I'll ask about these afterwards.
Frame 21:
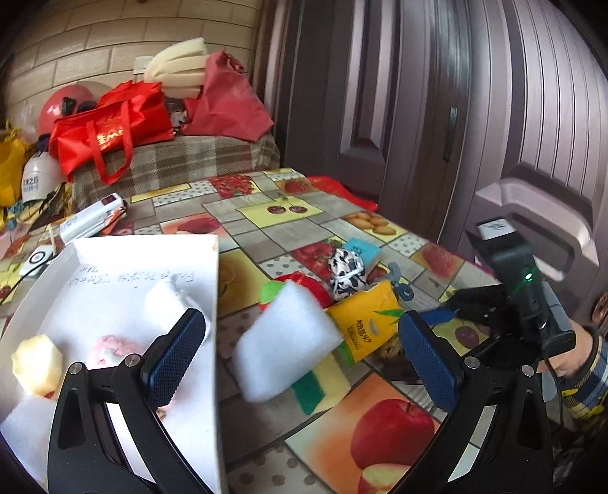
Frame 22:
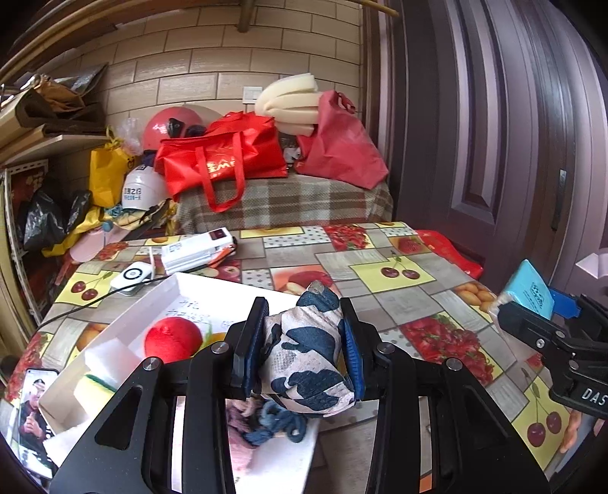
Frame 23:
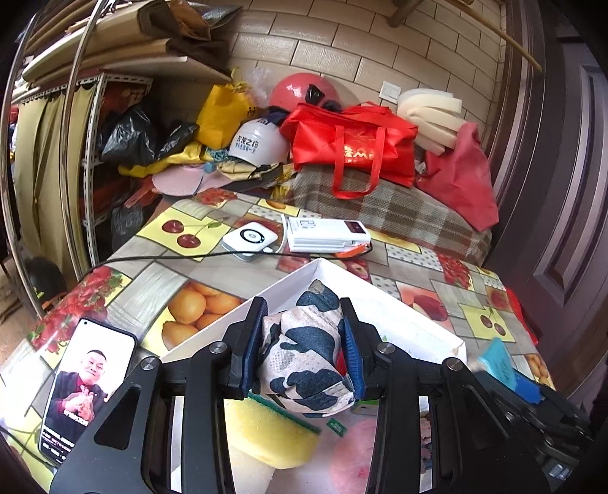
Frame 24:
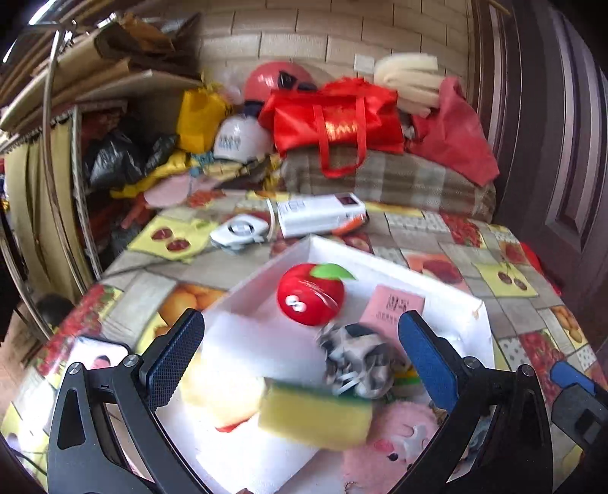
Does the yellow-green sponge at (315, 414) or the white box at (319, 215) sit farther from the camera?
white box
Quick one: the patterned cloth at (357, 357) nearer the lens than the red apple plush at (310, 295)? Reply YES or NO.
YES
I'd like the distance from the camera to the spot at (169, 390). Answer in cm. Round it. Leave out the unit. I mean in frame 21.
7
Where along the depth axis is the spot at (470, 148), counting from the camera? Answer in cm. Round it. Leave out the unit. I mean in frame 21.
50
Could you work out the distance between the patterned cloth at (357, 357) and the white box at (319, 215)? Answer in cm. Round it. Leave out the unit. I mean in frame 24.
28
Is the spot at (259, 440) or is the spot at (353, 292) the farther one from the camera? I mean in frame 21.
spot at (353, 292)
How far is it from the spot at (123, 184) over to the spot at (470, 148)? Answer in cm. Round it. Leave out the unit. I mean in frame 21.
102
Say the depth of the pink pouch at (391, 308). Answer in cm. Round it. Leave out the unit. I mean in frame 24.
18
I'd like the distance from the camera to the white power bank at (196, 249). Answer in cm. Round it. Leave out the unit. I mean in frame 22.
41
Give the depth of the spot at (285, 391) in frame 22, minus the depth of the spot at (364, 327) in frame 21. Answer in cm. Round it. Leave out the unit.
-11
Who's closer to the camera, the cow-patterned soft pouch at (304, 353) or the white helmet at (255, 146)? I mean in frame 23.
cow-patterned soft pouch
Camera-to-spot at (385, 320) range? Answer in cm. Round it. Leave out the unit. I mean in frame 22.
32
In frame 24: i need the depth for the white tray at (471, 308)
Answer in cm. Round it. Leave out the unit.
22
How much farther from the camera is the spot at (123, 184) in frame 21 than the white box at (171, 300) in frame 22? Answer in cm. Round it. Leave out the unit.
21
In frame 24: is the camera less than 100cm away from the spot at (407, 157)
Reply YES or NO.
YES
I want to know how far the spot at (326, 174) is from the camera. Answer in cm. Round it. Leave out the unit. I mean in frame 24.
62
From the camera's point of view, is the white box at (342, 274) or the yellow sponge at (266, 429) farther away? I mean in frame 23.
white box
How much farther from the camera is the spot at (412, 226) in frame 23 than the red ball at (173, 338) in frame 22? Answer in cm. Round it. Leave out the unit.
50
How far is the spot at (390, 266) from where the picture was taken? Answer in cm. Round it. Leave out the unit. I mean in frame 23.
46
